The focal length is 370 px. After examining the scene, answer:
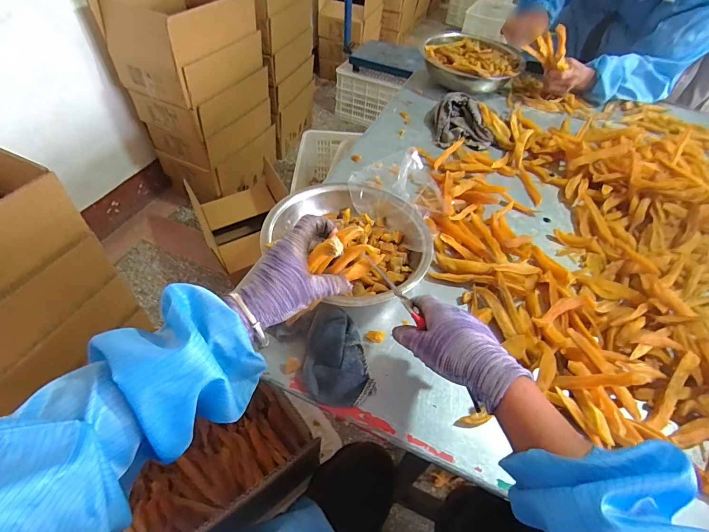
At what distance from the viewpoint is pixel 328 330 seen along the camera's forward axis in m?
0.509

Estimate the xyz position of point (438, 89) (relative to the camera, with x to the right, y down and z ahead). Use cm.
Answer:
(24.1, -50.6, 106.5)

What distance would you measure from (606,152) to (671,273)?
0.945ft

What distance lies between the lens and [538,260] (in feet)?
2.116

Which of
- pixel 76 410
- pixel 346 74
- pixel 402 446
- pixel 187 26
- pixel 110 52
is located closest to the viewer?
pixel 76 410

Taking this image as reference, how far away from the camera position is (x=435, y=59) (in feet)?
3.346

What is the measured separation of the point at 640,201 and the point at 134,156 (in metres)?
1.777

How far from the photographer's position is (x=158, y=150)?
164.0cm

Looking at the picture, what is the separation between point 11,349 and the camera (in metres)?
0.669

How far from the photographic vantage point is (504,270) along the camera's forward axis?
59.7 cm

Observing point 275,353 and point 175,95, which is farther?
point 175,95

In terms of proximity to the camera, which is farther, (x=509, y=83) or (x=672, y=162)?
(x=509, y=83)

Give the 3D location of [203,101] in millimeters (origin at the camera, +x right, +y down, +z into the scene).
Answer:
(-558, -608, 1379)

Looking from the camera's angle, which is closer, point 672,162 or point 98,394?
point 98,394

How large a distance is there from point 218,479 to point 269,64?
1.639 meters

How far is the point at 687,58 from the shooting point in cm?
98.2

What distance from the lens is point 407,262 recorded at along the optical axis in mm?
608

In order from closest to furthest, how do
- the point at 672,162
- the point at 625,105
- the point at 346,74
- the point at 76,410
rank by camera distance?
the point at 76,410
the point at 672,162
the point at 625,105
the point at 346,74

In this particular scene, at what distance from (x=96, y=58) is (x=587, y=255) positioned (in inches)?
66.61

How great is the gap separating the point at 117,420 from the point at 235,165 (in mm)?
1511

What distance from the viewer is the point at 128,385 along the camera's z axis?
12.07 inches

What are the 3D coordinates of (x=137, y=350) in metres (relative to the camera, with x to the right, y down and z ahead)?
(-0.189, 0.074, 0.325)

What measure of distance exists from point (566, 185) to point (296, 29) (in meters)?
1.514
